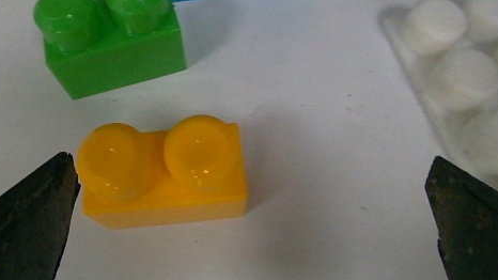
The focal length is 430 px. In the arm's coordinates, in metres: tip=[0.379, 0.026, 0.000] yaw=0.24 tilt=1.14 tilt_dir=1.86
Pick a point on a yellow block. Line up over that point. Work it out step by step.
Yellow block: pixel (181, 174)
Going straight down, the gripper lands at: (244, 268)
Gap right in the image ~ -0.022 m
Gap up in the image ~ 0.017 m
Image right, in the arm's axes = (cos(yaw), sin(yaw)) = (cos(0.24), sin(0.24)) = (0.971, 0.238)
Image up, in the arm's axes = (-sin(yaw), cos(yaw)) = (-0.238, 0.971)
Move = gap right * image right + gap up * image up = -0.022 * (0.971, 0.238) + 0.017 * (-0.238, 0.971) = (-0.025, 0.011) m
Target = tip + move = (0.379, 0.026) + (-0.025, 0.011) = (0.354, 0.037) m
Length of the move = sqrt((-0.025)**2 + 0.011**2) = 0.027 m
Lined up before the move (within 0.02 m)? 0.027 >= 0.02, so no
